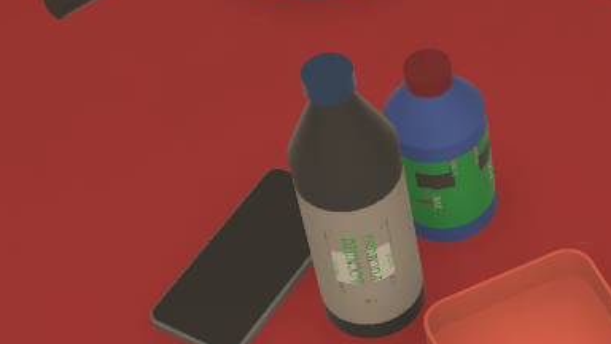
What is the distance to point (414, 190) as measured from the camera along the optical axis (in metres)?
1.20

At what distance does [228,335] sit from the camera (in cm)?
120.1

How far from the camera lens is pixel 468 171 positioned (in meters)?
1.19

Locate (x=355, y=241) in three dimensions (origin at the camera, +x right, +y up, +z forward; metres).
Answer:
(0.030, -0.041, 1.118)

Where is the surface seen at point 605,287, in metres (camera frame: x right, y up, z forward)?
(0.186, -0.072, 1.155)

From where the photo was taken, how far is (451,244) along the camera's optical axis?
48.45 inches

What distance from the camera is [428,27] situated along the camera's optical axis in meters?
1.37

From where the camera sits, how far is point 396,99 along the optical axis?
1.18 metres

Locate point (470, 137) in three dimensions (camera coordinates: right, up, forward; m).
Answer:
(0.103, 0.021, 1.167)

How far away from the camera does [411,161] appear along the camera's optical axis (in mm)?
1179

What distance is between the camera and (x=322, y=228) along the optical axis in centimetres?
111.8

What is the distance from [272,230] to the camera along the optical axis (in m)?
1.25

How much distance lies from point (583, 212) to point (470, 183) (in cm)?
8.8
